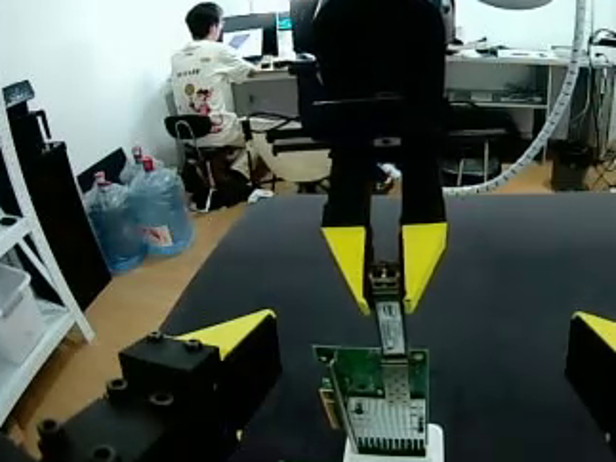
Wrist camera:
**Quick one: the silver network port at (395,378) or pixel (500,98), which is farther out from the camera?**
Pixel (500,98).

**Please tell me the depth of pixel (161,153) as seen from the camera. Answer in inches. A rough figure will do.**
About 109 in.

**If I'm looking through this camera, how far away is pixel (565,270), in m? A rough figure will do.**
About 0.43 m.

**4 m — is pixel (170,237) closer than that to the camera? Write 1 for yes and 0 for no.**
1

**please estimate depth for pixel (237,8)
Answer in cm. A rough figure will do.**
About 296 cm.

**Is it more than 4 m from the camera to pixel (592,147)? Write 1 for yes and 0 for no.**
0

